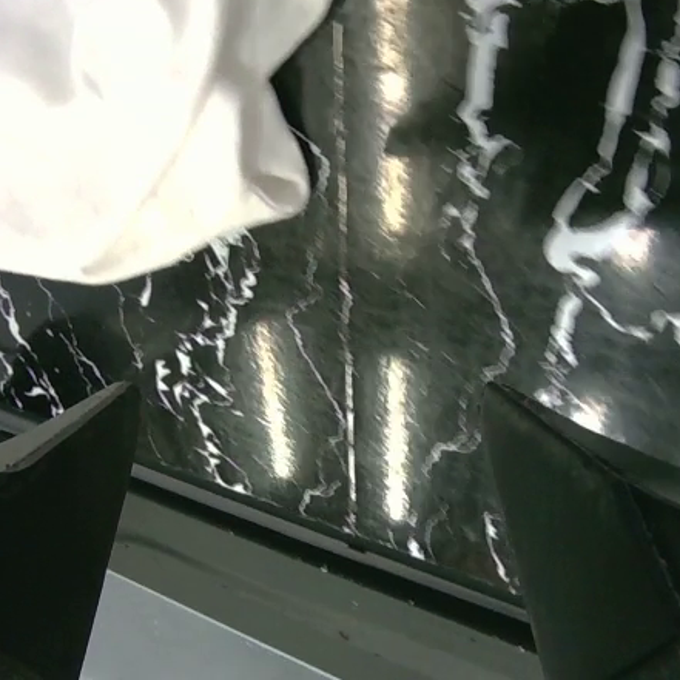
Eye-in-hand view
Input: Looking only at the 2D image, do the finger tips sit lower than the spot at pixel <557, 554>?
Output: No.
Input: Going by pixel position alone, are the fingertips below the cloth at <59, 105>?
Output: Yes.
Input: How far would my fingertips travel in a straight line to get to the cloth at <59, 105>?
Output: 121 millimeters in a straight line.
